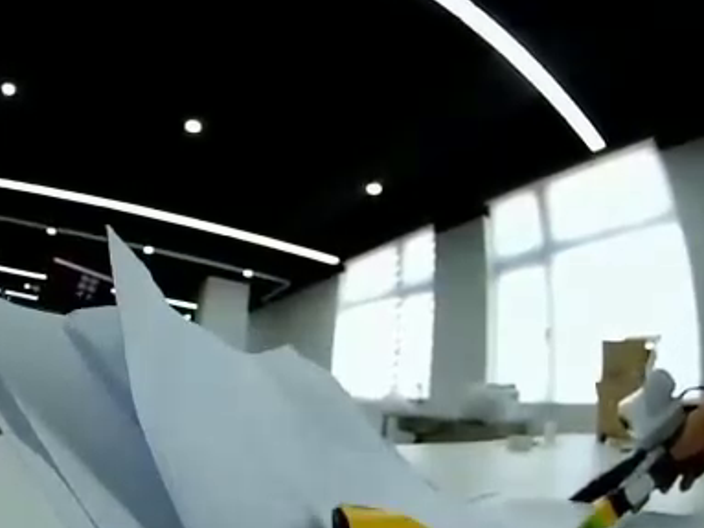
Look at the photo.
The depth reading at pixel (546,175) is 3.0 meters.
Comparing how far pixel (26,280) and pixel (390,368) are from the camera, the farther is pixel (26,280).
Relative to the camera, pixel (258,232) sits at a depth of 4.3 meters.
